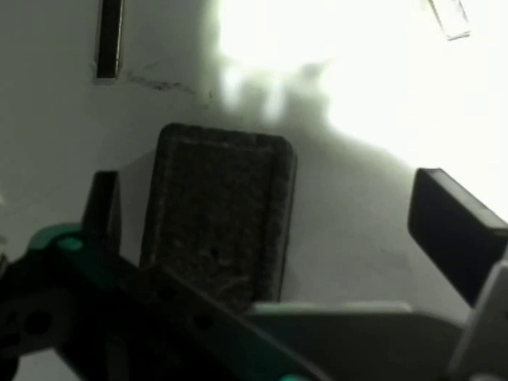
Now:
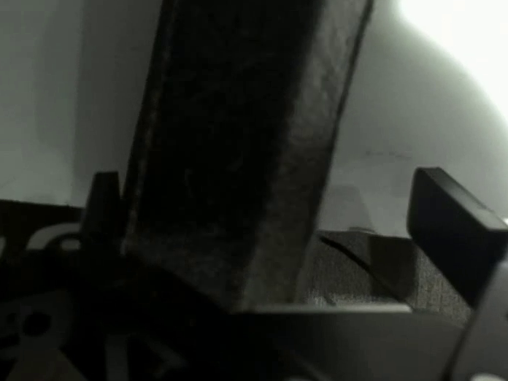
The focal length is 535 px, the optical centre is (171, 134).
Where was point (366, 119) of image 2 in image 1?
[307, 293]
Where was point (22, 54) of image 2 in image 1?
hidden
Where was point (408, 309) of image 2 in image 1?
on the gripper
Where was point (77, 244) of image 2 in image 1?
on the gripper
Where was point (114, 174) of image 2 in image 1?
on the gripper
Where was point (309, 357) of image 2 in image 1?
on the gripper
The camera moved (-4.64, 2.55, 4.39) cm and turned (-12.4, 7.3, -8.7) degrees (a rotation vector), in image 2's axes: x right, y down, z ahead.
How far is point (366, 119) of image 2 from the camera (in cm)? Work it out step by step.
Match in image 1: (307, 293)
Lens distortion: small
Corrected for the turn = (307, 293) rotated by (12.4, -7.3, 8.7) degrees = (217, 183)
Disparity in x = 217 - 366 = -149 px
Pixels from centre = 217 - 171 = 46 px
Depth = (focal length * move right - pixels from centre * move ahead) / disparity = (535 * (-4.64) - 46 * 4.39) / (-149) = (-2482.4 - 201.94) / (-149) = -2684.34 / (-149) = 18.0 cm
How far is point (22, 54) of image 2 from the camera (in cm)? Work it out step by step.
Match in image 1: hidden, so can't triangulate
Depth by eye ~ 19.3 cm
